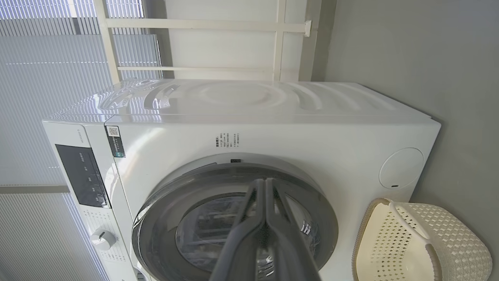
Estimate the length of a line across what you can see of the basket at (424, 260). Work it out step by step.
True size ≈ 27.8 cm
Opposite edges: (352, 260), (491, 260)
Apparent size = 491 - 352 = 139 px
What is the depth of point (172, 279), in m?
0.55
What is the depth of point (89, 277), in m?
1.64
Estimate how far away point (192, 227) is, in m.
0.51
